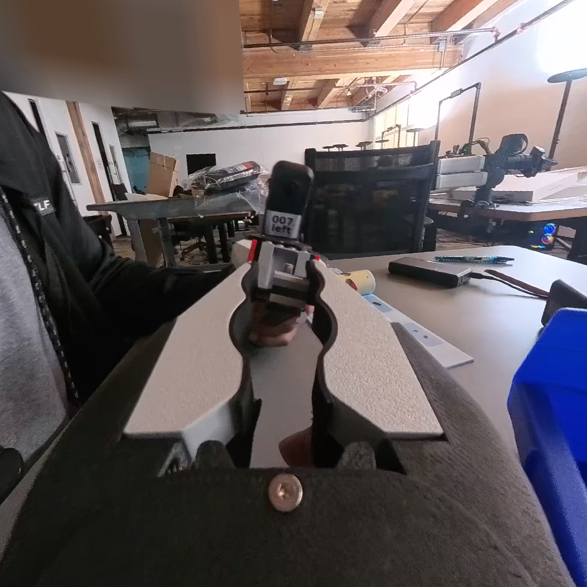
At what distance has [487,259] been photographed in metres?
0.58

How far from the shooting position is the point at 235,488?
0.165ft

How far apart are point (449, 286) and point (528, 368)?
31.4 cm

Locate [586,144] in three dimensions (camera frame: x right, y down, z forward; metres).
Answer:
(3.364, -1.716, 3.415)

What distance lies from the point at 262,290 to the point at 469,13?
6.40 metres

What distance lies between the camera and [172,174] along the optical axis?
2.46m

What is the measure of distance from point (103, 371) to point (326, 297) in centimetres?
36.8

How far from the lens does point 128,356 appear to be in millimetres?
349

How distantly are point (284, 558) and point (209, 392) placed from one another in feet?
0.12

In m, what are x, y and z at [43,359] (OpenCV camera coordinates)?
(-0.233, 0.062, 0.262)

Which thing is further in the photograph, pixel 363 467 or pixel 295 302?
pixel 295 302

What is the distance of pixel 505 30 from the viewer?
4.34m

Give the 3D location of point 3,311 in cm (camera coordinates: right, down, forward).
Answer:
(-23.5, 1.4, 22.7)

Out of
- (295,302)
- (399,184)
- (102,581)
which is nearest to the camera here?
(102,581)

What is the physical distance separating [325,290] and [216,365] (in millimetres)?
53

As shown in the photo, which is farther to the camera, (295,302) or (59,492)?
(295,302)

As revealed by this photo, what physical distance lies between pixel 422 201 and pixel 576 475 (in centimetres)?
105.5

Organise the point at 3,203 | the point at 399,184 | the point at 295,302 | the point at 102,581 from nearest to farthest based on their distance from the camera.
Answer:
the point at 102,581 < the point at 295,302 < the point at 3,203 < the point at 399,184

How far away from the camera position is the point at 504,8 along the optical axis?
4.15m

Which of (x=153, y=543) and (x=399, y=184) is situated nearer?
(x=153, y=543)

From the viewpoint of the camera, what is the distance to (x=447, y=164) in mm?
1205

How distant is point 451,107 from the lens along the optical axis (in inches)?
169.97

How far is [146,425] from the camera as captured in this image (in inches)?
2.50
